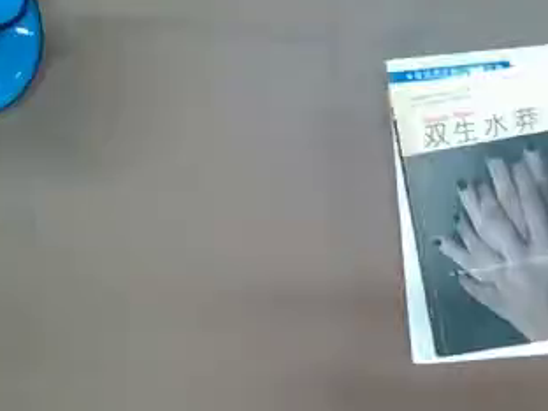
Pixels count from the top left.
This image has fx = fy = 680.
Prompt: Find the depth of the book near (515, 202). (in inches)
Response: 19.6

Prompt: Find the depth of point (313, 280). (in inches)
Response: 23.2

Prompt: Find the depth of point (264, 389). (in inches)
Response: 23.8

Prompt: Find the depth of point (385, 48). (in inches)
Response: 22.2

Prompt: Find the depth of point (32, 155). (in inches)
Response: 24.9

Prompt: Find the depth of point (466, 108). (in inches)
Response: 19.9

